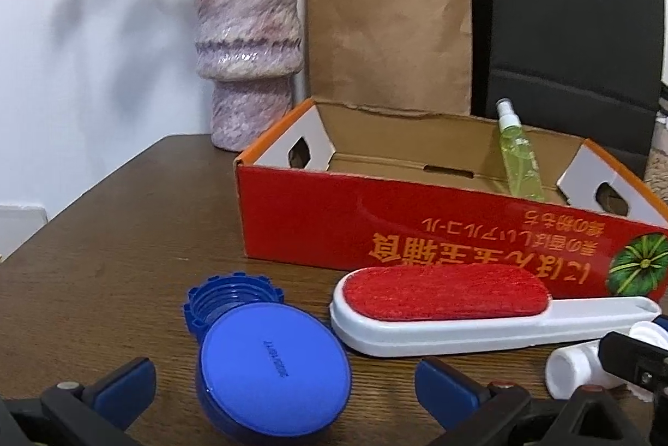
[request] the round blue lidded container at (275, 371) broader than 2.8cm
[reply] yes
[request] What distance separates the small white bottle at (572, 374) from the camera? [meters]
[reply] roughly 0.154m
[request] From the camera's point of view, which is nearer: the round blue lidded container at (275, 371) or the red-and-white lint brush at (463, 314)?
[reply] the round blue lidded container
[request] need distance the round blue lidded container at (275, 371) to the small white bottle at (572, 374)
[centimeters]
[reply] roughly 14.2cm
